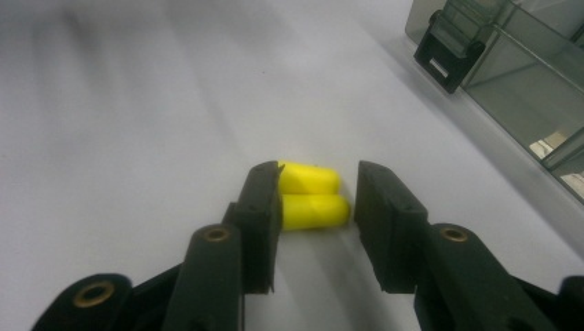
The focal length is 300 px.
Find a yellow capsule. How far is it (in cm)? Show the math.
Position in the image: (321, 210)
Edge pixels: (316, 195), (316, 226)
Size in pixels = 226 - 195 = 31 px
Actual size: about 1.1 cm
Distance from the camera = focal length * actual size / size in pixels = 300 * 1.1 / 31 = 10.6 cm
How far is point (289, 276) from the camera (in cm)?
10.1
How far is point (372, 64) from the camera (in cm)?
15.4
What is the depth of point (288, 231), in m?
0.108
